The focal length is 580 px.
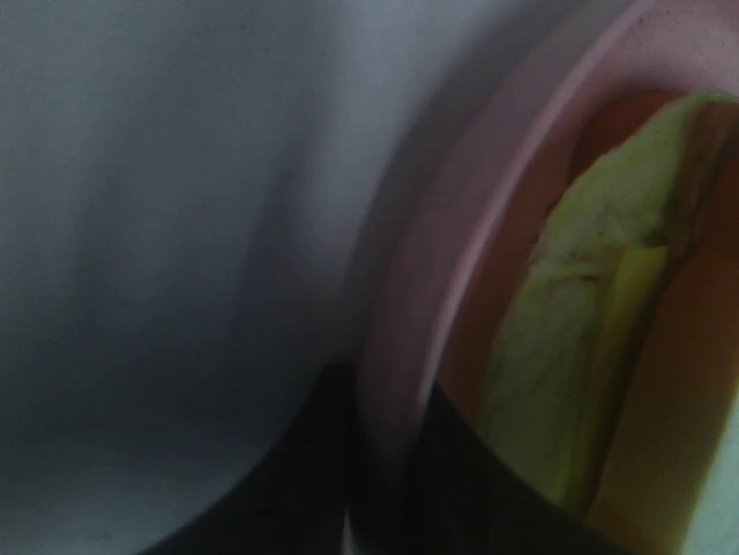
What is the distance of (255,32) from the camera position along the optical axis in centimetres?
10.6

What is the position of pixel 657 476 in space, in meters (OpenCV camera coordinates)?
(0.056, 0.043, 0.113)

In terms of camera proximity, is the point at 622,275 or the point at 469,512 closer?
the point at 469,512

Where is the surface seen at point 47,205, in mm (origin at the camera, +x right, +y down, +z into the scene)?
(-50, -8, 91)

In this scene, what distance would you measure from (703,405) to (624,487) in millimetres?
23

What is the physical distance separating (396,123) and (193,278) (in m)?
0.052

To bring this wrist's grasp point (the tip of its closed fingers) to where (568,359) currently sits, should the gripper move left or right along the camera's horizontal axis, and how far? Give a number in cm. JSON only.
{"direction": "right", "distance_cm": 4.2}

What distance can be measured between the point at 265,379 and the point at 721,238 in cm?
9.6

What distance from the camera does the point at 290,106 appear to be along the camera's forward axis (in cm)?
11.2

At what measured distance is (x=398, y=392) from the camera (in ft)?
0.293

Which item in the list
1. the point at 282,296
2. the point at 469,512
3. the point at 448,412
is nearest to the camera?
the point at 469,512

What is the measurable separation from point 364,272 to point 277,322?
0.072 feet

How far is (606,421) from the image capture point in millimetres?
120

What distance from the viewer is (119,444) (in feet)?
0.348

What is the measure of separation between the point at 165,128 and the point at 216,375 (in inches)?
1.87

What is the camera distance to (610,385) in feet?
0.395

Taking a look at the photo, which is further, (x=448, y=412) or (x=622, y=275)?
(x=622, y=275)

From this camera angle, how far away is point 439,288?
85 millimetres

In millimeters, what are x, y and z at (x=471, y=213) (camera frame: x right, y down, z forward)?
(15, -6, 85)

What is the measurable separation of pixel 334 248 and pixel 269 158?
23 mm

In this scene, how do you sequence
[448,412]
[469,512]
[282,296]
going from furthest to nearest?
[282,296]
[448,412]
[469,512]

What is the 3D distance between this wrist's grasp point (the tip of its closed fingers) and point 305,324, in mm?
22

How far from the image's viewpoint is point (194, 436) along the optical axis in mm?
114

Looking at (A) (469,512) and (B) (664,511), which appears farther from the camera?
(B) (664,511)

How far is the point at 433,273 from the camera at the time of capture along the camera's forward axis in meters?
0.086

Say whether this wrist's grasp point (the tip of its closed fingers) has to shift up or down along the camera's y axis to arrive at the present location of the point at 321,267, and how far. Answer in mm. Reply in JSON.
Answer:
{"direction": "up", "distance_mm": 29}

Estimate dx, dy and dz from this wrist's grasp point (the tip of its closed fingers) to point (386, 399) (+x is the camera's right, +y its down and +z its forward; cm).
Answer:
(0.2, -0.9, -3.0)
